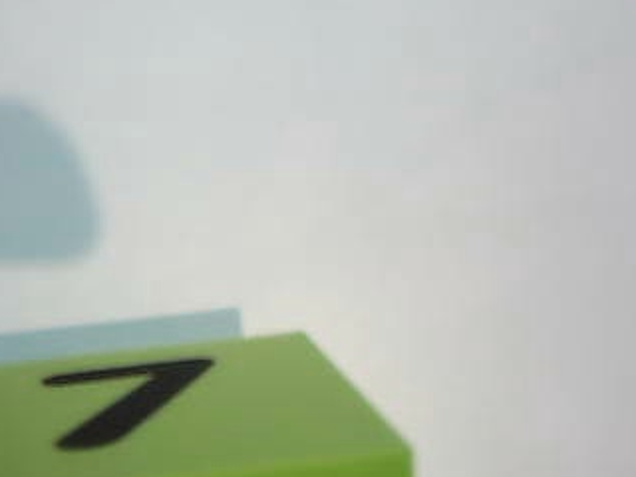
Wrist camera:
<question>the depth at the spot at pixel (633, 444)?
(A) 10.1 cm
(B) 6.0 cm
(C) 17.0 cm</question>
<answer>(C)</answer>
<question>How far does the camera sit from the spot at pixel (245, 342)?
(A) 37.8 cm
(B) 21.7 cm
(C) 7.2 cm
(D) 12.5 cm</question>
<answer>(D)</answer>
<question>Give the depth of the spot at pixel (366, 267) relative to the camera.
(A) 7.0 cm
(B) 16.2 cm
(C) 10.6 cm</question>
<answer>(B)</answer>
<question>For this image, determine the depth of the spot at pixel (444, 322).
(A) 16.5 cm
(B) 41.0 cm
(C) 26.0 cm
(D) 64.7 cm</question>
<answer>(A)</answer>
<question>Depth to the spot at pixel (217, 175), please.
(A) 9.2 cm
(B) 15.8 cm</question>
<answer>(B)</answer>
